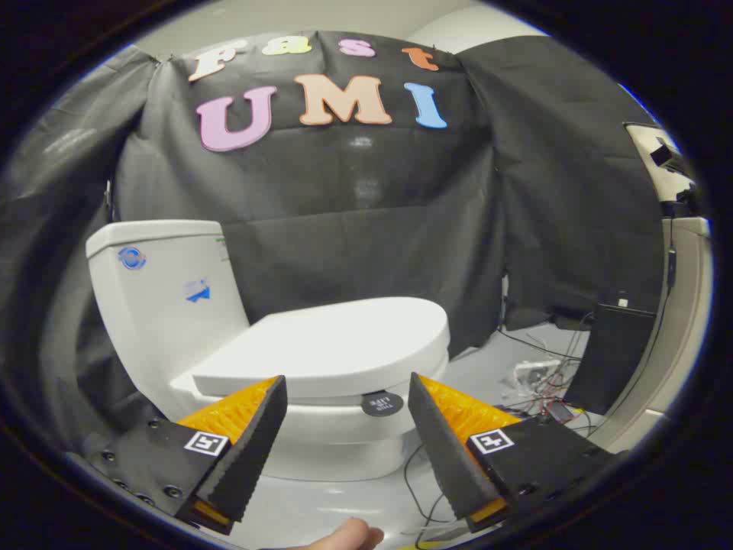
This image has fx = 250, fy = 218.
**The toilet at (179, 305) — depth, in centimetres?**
In camera coordinates, the toilet at (179, 305) has a depth of 35.9 centimetres.

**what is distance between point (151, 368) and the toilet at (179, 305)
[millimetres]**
The 3D distance between point (151, 368) and the toilet at (179, 305) comes to 147 millimetres.

